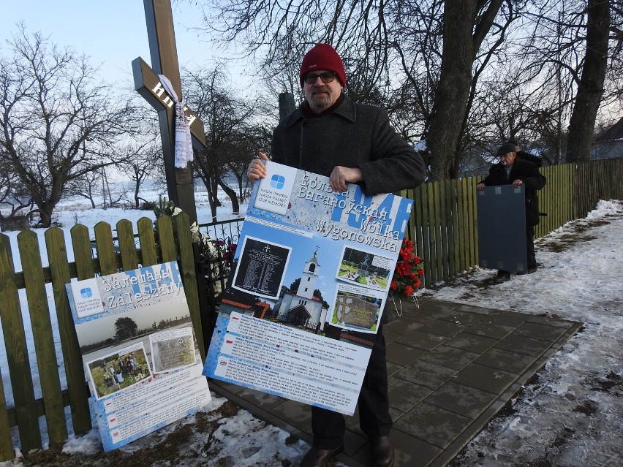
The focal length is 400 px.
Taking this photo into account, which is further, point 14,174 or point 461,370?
point 14,174

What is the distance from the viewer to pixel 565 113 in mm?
13891

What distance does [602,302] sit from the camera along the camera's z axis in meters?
4.30

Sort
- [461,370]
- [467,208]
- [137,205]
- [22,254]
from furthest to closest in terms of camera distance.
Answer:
1. [137,205]
2. [467,208]
3. [461,370]
4. [22,254]

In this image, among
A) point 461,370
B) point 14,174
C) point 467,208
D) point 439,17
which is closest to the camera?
point 461,370

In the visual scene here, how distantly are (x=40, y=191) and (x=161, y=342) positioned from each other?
15.7 metres

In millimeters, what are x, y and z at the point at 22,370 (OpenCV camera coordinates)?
(-1757, 831, 2453)

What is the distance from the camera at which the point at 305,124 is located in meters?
2.03

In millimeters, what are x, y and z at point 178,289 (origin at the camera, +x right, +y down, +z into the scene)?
(-965, 402, 2920)

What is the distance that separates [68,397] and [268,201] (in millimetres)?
1986

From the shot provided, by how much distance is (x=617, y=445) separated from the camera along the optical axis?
2.15 meters

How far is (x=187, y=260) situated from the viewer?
3090mm

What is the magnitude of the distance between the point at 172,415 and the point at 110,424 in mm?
386

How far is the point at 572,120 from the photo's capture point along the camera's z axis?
38.9 feet

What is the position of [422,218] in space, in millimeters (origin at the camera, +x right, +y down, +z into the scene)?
(1514, -200, 5516)

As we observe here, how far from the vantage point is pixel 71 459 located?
2.43 meters

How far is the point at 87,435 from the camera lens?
2654 millimetres

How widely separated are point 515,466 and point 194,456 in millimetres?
1753

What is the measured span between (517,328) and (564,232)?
651cm

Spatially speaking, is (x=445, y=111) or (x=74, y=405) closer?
(x=74, y=405)

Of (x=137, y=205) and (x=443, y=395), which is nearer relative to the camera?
(x=443, y=395)

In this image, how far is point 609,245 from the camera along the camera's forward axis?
23.4 ft

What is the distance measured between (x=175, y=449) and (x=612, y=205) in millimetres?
13725
